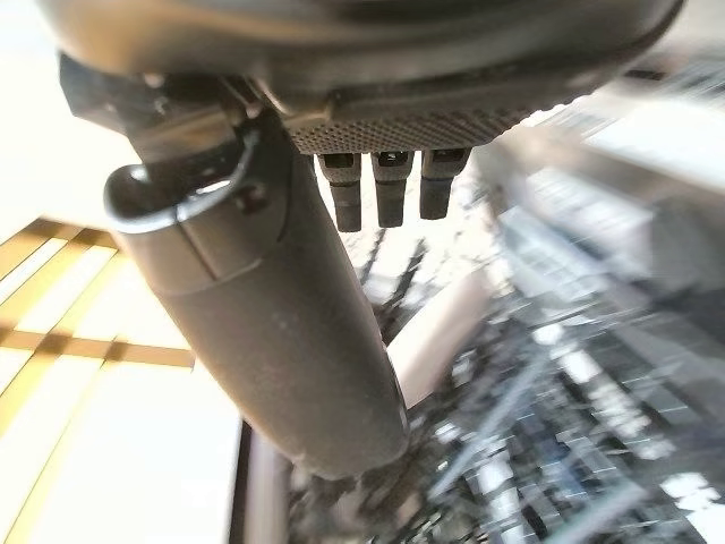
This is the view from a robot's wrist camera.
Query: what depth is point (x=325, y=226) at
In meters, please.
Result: 0.061 m
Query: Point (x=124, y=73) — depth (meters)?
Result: 0.043 m
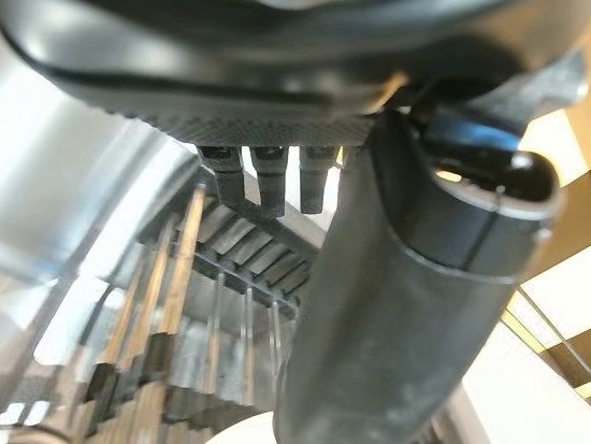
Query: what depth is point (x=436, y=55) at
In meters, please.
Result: 0.046 m
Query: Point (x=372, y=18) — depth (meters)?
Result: 0.042 m
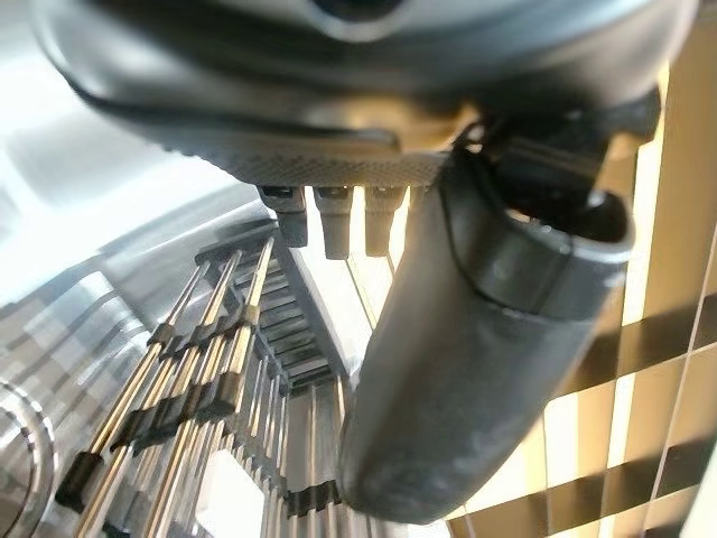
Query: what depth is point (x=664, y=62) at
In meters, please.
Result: 0.049 m
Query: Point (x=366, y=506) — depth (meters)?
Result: 0.087 m
